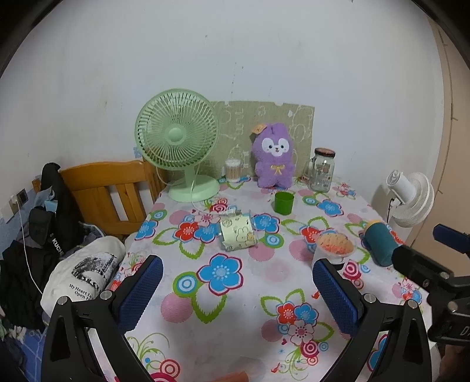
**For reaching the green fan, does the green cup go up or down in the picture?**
up

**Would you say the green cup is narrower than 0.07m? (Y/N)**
Y

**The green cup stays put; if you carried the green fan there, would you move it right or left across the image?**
right

